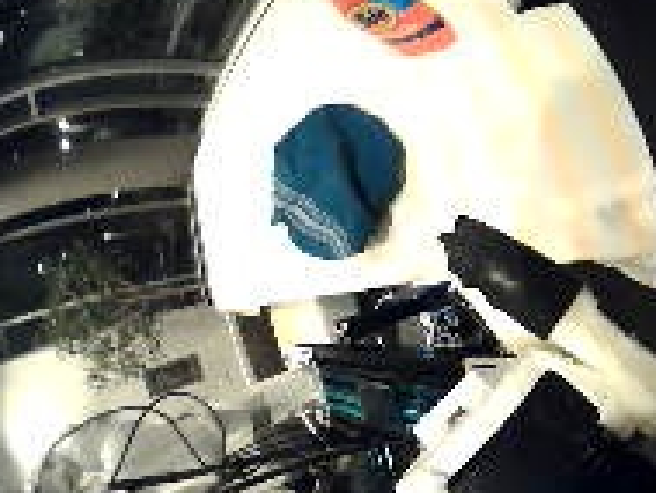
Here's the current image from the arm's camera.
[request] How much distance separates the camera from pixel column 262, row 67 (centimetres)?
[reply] roughly 75.5 cm
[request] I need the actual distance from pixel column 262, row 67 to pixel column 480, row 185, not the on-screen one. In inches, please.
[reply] roughly 30.2 in
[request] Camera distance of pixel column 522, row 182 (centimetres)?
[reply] roughly 26.5 cm
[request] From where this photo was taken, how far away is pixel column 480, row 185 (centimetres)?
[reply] roughly 30.8 cm
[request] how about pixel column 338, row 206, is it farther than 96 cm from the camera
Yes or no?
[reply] no
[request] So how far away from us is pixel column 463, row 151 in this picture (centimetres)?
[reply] roughly 32.3 cm
